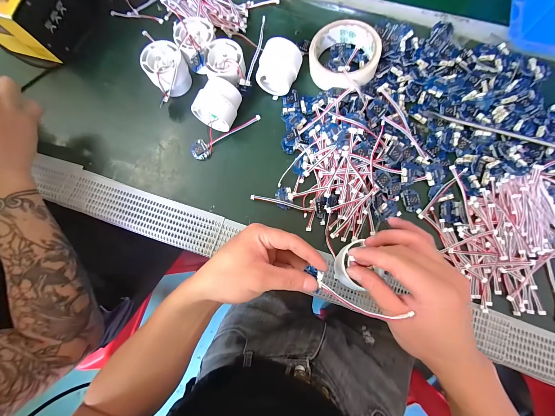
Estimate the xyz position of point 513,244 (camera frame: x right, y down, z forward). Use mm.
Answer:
(289, 44, 298)

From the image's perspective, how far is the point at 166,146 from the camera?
352mm

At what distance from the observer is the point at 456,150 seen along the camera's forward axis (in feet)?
1.07

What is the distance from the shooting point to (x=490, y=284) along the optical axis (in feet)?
0.98

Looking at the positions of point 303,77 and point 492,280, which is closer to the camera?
point 492,280

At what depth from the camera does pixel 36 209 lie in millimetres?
283

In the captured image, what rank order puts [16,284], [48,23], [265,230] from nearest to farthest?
[265,230]
[16,284]
[48,23]

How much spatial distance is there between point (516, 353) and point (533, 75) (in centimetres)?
36.6

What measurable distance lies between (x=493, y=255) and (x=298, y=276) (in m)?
0.25

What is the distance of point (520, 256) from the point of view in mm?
298

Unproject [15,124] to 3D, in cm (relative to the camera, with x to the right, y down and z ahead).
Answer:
(-29.9, -9.5, 27.7)

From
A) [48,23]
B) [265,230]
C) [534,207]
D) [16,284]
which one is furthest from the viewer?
[48,23]

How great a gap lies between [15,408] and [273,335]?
12.09 inches

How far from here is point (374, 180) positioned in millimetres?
305

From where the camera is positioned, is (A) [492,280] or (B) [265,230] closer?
(B) [265,230]

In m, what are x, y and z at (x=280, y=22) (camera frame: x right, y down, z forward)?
(0.005, -0.291, 0.382)

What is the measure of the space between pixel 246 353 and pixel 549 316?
1.322ft

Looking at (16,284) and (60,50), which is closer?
(16,284)

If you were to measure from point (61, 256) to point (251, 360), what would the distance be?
301 mm

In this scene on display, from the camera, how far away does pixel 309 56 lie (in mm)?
337

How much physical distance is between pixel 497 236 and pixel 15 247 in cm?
56.2

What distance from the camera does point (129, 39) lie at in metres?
0.42

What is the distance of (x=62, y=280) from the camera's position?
292mm
